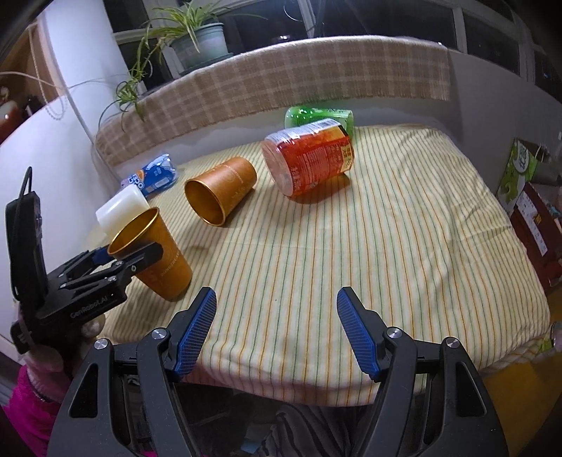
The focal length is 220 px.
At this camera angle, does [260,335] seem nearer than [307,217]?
Yes

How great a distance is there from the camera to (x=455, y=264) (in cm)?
15.7

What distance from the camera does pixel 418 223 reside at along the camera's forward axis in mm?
202

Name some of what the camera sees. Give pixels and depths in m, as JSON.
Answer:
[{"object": "striped cloth", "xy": [386, 246], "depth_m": 0.201}, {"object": "red-labelled tub", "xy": [308, 158], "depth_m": 0.231}]

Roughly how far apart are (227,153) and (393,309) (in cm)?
41.7

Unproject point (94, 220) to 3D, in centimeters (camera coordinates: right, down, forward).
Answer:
(-55.6, -3.9, 48.5)

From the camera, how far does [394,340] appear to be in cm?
6.4

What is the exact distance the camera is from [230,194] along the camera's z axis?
0.258 m

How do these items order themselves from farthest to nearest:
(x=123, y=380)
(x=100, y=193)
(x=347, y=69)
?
(x=100, y=193)
(x=347, y=69)
(x=123, y=380)

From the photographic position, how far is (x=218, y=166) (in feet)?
0.897

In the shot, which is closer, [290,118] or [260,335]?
[260,335]

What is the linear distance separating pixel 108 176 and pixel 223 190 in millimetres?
572

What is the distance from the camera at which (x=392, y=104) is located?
33.9 cm

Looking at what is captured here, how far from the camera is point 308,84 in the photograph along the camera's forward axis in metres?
0.340

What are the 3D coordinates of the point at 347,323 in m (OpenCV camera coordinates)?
(0.034, 0.043, 0.094)

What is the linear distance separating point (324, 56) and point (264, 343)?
447 mm

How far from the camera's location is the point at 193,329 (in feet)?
0.259

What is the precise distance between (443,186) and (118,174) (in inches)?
32.45
